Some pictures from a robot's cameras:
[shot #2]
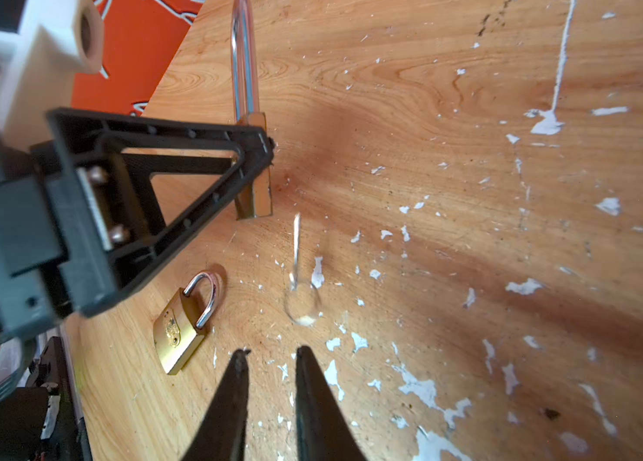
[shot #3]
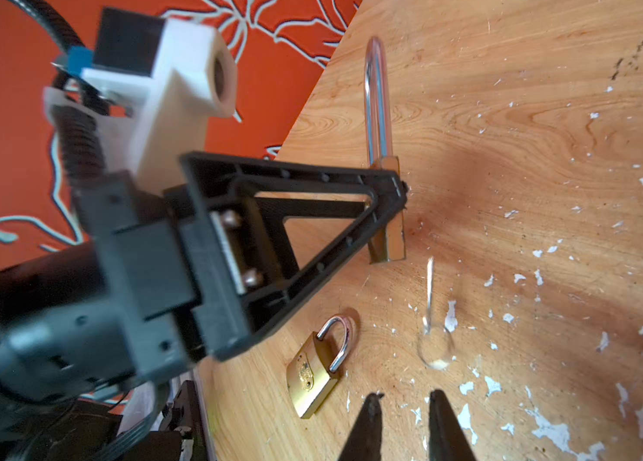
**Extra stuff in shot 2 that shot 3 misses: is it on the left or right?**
Right.

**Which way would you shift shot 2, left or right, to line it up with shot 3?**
Right.

